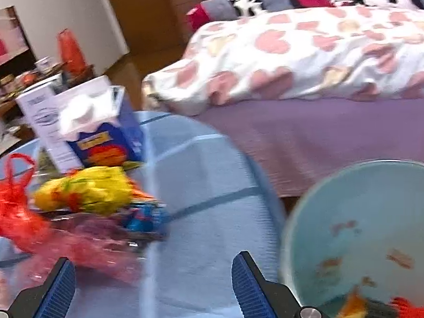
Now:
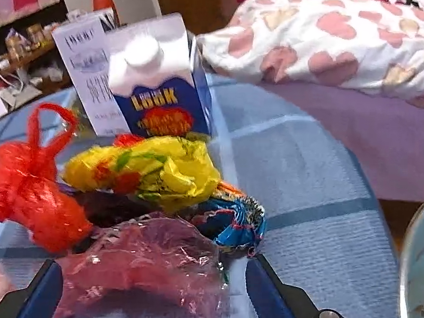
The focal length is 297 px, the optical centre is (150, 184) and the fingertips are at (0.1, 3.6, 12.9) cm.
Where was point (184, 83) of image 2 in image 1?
[112, 126]
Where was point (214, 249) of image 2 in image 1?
[128, 234]
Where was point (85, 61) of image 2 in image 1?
[43, 117]
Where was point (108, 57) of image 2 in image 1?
[59, 113]
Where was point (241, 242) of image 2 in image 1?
[147, 229]
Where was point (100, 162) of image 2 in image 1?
[54, 189]
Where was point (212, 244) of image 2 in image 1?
[129, 233]
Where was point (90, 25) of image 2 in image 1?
[43, 89]
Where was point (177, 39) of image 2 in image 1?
[103, 94]
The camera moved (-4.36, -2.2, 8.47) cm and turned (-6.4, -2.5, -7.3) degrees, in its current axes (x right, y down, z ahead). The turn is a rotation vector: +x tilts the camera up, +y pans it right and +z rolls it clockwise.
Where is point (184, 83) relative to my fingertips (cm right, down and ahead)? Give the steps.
Same point in image 1: (112, 126)
Lens distortion: small
Without the rotation = (112, 126) rotated by (6.4, 2.5, 7.3) degrees = (134, 87)
Shift in x = 134 - 184 = -50 px
Pixels from centre = 134 - 150 = -16 px
Depth = (focal length · move right - pixels from centre · move ahead) / shift = (297 · (-4.36) - (-16) · 8.47) / (-50) = (-1294.92 - (-135.52)) / (-50) = -1159.4 / (-50) = 23.2 cm
Right of the camera ≈ 2.8 cm
Down from the camera ≈ -8.3 cm
From the fingertips = (right, down, depth) - fingertips = (2.8, -8.3, 23.2) - (0.1, 3.6, 12.9) = (2.7, -11.9, 10.3) cm
Between the fingers? no
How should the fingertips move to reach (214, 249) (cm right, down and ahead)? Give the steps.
Same point in image 1: (128, 234)
Lens distortion: small
Without the rotation = (128, 234) rotated by (6.4, 2.5, 7.3) degrees = (137, 198)
Shift in x = 137 - 214 = -77 px
Pixels from centre = 137 - 150 = -13 px
Depth = (focal length · move right - pixels from centre · move ahead) / shift = (297 · (-4.36) - (-13) · 8.47) / (-77) = (-1294.92 - (-110.11)) / (-77) = -1184.81 / (-77) = 15.4 cm
Right of the camera ≈ 3.4 cm
Down from the camera ≈ 3.5 cm
From the fingertips = (right, down, depth) - fingertips = (3.4, 3.5, 15.4) - (0.1, 3.6, 12.9) = (3.3, -0.1, 2.5) cm
Between the fingers? no
